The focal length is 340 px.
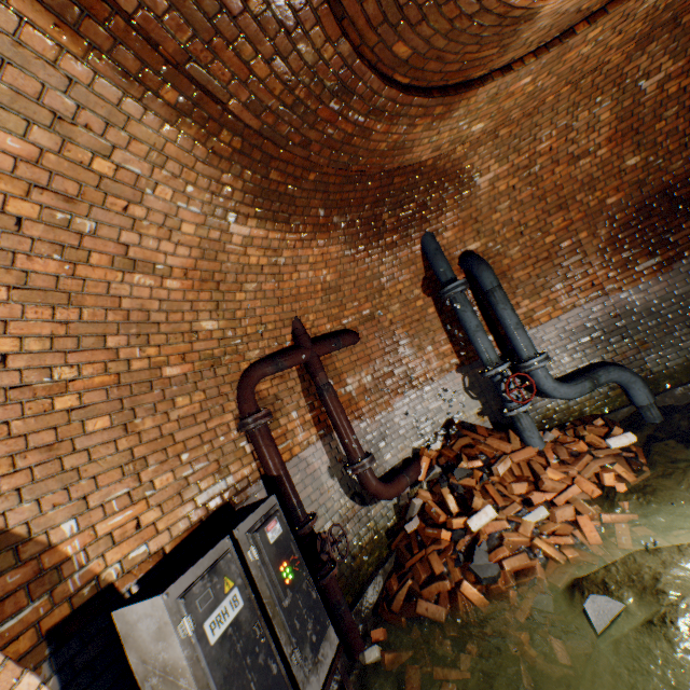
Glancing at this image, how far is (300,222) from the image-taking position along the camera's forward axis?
3750 millimetres

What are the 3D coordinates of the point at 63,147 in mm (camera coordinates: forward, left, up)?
(1816, 1484, 1042)

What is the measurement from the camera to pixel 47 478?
2.02m

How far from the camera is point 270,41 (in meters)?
1.93

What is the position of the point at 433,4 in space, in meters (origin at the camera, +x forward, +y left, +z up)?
(2.14, -0.55, 2.11)

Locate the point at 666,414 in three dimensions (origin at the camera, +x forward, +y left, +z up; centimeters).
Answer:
(493, -460, -99)

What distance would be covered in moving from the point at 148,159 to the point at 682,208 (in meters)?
6.78

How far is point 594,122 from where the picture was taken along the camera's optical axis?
4.48m

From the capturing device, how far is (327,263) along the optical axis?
4.42 metres

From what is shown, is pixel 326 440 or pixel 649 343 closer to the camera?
pixel 326 440

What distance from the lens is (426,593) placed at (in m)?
3.52

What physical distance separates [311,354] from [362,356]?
1118 mm

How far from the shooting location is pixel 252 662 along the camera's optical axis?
210cm

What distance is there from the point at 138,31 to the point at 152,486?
278cm

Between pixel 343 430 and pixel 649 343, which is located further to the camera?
pixel 649 343

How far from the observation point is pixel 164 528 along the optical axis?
8.30ft

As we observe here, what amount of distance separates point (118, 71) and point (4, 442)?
205 centimetres

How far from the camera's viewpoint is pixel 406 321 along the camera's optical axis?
17.9ft

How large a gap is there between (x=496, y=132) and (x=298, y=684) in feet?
18.6

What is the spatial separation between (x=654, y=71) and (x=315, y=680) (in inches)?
280

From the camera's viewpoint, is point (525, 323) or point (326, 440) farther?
point (525, 323)

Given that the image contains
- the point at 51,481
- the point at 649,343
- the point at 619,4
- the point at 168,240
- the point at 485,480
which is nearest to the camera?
the point at 51,481

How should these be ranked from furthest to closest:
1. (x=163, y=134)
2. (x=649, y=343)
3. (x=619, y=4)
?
(x=649, y=343) > (x=619, y=4) > (x=163, y=134)
